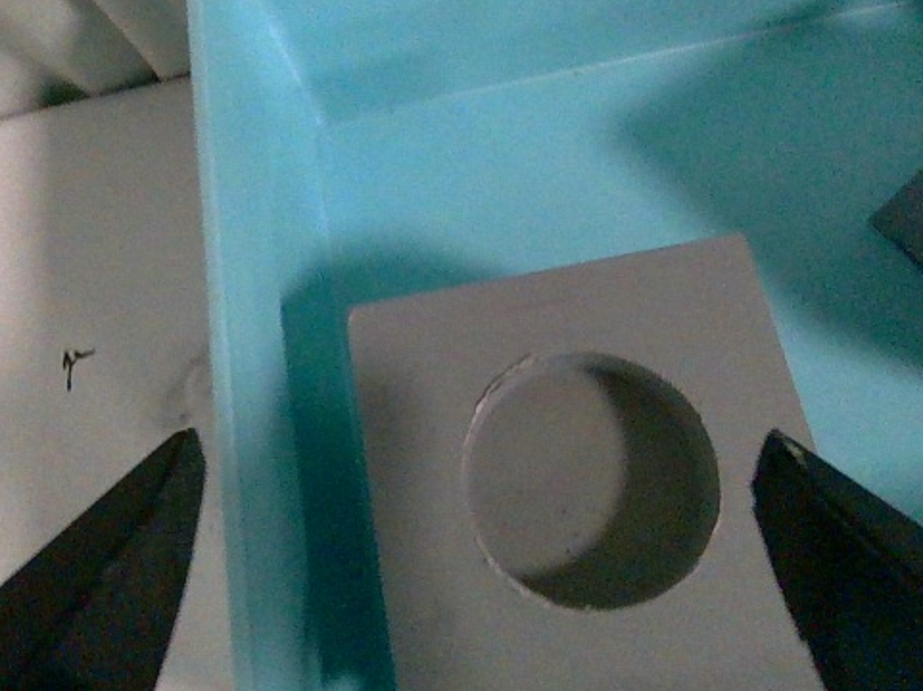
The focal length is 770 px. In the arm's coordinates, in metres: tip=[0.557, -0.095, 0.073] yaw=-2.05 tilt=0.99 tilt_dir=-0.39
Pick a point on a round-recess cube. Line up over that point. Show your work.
Round-recess cube: pixel (588, 484)
Where the gripper would land: (470, 514)
Error right in the image ≈ 0.024 m
Error up in the image ≈ 0.007 m
Image right, in the arm's axes = (cos(yaw), sin(yaw)) = (cos(-2.05), sin(-2.05)) = (-0.461, -0.887)
Image up, in the arm's axes = (-sin(yaw), cos(yaw)) = (0.887, -0.461)
Move = error right × image right + error up × image up = 0.024 × (-0.461, -0.887) + 0.007 × (0.887, -0.461) = (-0.005, -0.025) m
Target = tip + move = (0.557, -0.095) + (-0.005, -0.025) = (0.552, -0.120) m
Length of the move = √((-0.005)² + (-0.025)²) = 0.025 m
Lined up already (within 0.02 m)? 0.025 ≥ 0.02, so no
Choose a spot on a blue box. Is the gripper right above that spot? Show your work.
Blue box: pixel (250, 246)
Where the gripper would land: (470, 514)
Error right in the image ≈ -0.050 m
Error up in the image ≈ 0.061 m
Image right, in the arm's axes = (cos(yaw), sin(yaw)) = (cos(-2.05), sin(-2.05)) = (-0.461, -0.887)
Image up, in the arm's axes = (-sin(yaw), cos(yaw)) = (0.887, -0.461)
Move = error right × image right + error up × image up = -0.050 × (-0.461, -0.887) + 0.061 × (0.887, -0.461) = (0.077, 0.016) m
Target = tip + move = (0.557, -0.095) + (0.077, 0.016) = (0.634, -0.079) m
Length of the move = √(0.077² + 0.016²) = 0.079 m
Lined up (within 0.02 m)? 0.079 ≥ 0.02, so no
